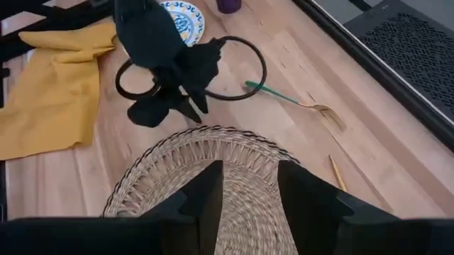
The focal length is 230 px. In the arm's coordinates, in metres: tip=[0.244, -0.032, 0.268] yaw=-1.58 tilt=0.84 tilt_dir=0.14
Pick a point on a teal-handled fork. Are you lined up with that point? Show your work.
Teal-handled fork: pixel (283, 96)
Spot straight below the gripper: (263, 222)
Offset right in the image ≈ 0.052 m
Offset up in the image ≈ 0.224 m
Image right, in the arm's axes = (cos(yaw), sin(yaw)) = (cos(-1.58), sin(-1.58)) = (-0.009, -1.000)
Image up, in the arm's axes = (-sin(yaw), cos(yaw)) = (1.000, -0.009)
Move = offset right · image right + offset up · image up = 0.052 · (-0.009, -1.000) + 0.224 · (1.000, -0.009) = (0.224, -0.054) m
Target = tip + move = (0.244, -0.032) + (0.224, -0.054) = (0.468, -0.086) m
Length of the move = √(0.224² + (-0.054)²) = 0.230 m
Lined up (within 0.02 m)? 0.230 ≥ 0.02, so no
